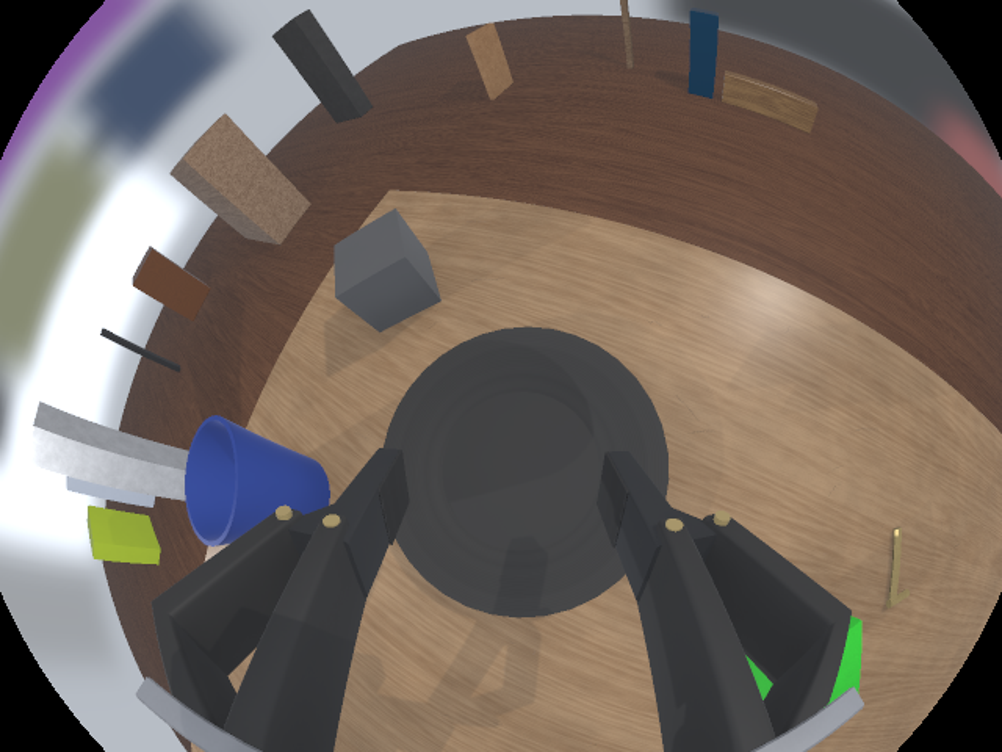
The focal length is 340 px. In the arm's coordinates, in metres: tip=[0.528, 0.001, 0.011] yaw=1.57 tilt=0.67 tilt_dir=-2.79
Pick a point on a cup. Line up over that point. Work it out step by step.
Cup: at (255, 481)
Spot straight below the gripper: (533, 484)
Error right in the picture ~ -0.134 m
Error up in the picture ~ -0.011 m
Picture right, in the arm's axes = (cos(yaw), sin(yaw)) = (cos(1.57), sin(1.57)) = (0.001, 1.000)
Picture up, in the arm's axes = (-sin(yaw), cos(yaw)) = (-1.000, 0.001)
Move = error right * picture right + error up * picture up = -0.134 * (0.001, 1.000) + (-0.011) * (-1.000, 0.001) = (0.011, -0.134) m
Goal = tip + move = (0.528, 0.001) + (0.011, -0.134) = (0.539, -0.133) m
Distance to move = sqrt(0.011**2 + (-0.134)**2) = 0.134 m
Already lined up (within 0.02 m)? 0.134 >= 0.02, so no
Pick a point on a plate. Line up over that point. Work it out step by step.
Plate: at (519, 469)
Spot straight below the gripper: (533, 484)
Error right in the picture ~ -0.008 m
Error up in the picture ~ 0.009 m
Picture right, in the arm's axes = (cos(yaw), sin(yaw)) = (cos(1.57), sin(1.57)) = (0.001, 1.000)
Picture up, in the arm's axes = (-sin(yaw), cos(yaw)) = (-1.000, 0.001)
Move = error right * picture right + error up * picture up = -0.008 * (0.001, 1.000) + 0.009 * (-1.000, 0.001) = (-0.009, -0.008) m
Goal = tip + move = (0.528, 0.001) + (-0.009, -0.008) = (0.519, -0.007) m
Distance to move = sqrt((-0.009)**2 + (-0.008)**2) = 0.012 m
Already lined up (within 0.02 m)? 0.012 < 0.02, so yes
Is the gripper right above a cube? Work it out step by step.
Cube: at (384, 273)
Spot straight below the gripper: (533, 484)
Error right in the picture ~ -0.080 m
Error up in the picture ~ 0.117 m
Picture right, in the arm's axes = (cos(yaw), sin(yaw)) = (cos(1.57), sin(1.57)) = (0.001, 1.000)
Picture up, in the arm's axes = (-sin(yaw), cos(yaw)) = (-1.000, 0.001)
Move = error right * picture right + error up * picture up = -0.080 * (0.001, 1.000) + 0.117 * (-1.000, 0.001) = (-0.117, -0.080) m
Goal = tip + move = (0.528, 0.001) + (-0.117, -0.080) = (0.411, -0.079) m
Distance to move = sqrt((-0.117)**2 + (-0.080)**2) = 0.142 m
Lined up (within 0.02 m)? 0.142 >= 0.02, so no
